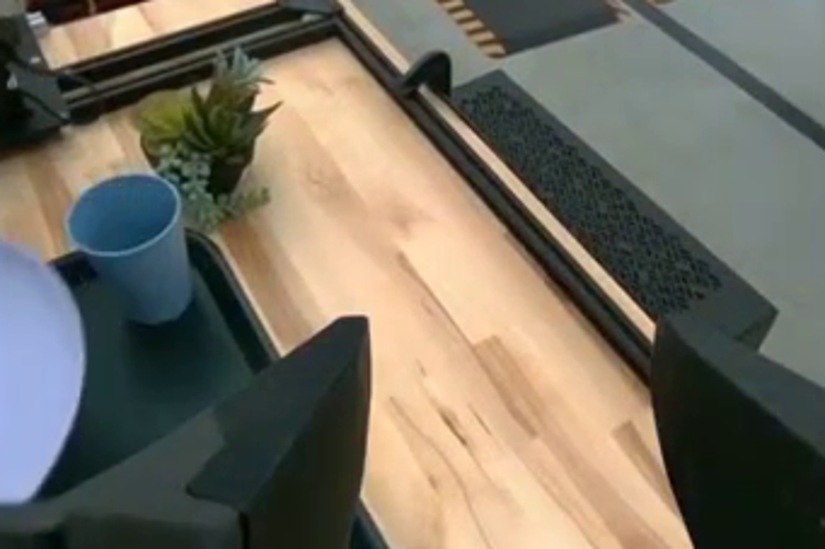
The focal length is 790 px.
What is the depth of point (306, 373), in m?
0.084
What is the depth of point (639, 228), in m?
1.075
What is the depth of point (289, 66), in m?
0.881
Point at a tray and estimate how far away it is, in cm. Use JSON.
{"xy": [168, 368], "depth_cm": 61.1}
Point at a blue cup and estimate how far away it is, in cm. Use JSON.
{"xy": [124, 216], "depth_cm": 62.0}
